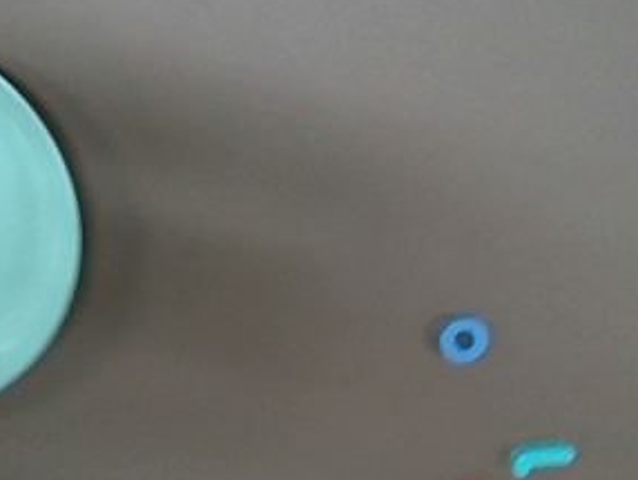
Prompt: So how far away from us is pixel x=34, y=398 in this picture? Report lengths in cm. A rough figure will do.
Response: 44 centimetres

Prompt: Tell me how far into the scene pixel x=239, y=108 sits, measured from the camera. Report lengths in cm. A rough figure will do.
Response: 41 centimetres

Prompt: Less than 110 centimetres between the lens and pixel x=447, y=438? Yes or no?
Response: yes

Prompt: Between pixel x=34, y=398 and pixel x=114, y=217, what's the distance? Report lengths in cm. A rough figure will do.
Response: 11 centimetres

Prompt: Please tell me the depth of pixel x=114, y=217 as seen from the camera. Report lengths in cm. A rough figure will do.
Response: 42 centimetres

